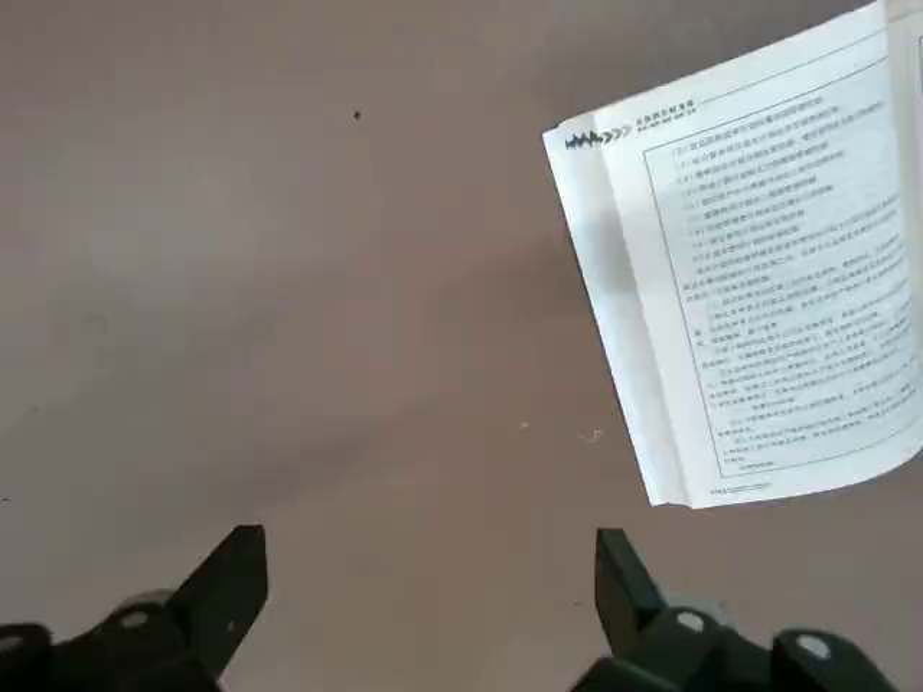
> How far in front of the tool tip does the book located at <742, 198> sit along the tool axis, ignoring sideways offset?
About 4.8 inches along the axis.
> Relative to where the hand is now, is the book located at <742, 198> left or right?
Pretty sure it's right.
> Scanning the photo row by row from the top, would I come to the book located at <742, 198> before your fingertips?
Yes.
